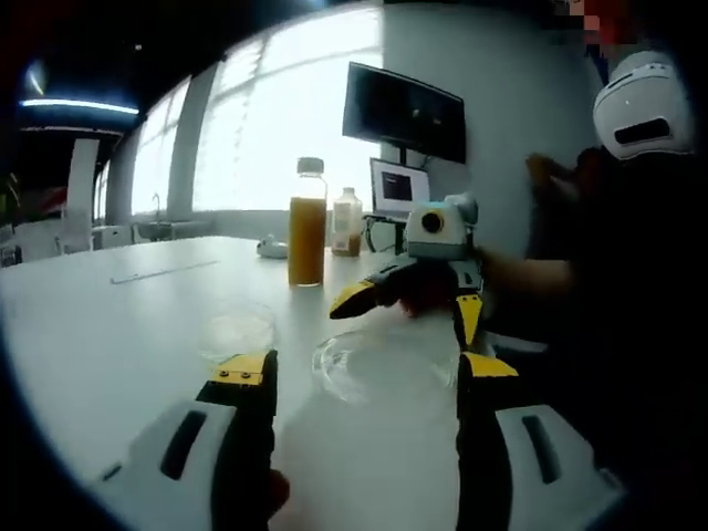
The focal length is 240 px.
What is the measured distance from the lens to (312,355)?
206 millimetres

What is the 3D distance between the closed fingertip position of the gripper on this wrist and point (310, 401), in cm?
6.8

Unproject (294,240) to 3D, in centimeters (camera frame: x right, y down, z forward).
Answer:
(-11.3, -2.9, 39.0)

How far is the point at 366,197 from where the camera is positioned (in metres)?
1.342

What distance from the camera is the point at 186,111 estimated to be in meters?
1.788

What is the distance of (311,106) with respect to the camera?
135.7cm

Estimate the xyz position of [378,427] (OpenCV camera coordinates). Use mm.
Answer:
(12, 111, 124)

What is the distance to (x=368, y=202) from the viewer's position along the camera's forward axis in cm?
134.0

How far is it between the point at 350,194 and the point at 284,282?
418 millimetres

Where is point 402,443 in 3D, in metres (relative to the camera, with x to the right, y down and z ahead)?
(0.025, 0.115, 0.110)

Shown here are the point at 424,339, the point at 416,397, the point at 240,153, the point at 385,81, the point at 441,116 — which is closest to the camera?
the point at 416,397

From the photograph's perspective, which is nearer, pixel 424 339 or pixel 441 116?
pixel 424 339

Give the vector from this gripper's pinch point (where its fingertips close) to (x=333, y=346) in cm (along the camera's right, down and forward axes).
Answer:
(-2.5, 4.0, 10.0)

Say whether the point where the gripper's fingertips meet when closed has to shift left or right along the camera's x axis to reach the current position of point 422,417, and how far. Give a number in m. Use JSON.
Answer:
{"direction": "right", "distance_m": 0.045}

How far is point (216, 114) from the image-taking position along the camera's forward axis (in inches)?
64.44

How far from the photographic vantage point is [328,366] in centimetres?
19.1

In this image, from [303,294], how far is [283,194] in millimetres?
1311

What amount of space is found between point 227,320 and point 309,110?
157.7 cm

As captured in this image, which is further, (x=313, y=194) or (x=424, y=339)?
(x=313, y=194)

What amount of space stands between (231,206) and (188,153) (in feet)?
3.477

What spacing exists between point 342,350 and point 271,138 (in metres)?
1.710

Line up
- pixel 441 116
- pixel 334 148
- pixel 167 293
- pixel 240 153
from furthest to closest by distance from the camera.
pixel 240 153, pixel 334 148, pixel 441 116, pixel 167 293

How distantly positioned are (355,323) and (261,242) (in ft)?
1.545

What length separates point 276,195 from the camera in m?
1.518

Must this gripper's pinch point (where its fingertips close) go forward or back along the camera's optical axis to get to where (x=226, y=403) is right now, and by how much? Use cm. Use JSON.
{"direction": "back", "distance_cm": 6.3}

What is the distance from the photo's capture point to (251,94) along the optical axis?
4.895 feet
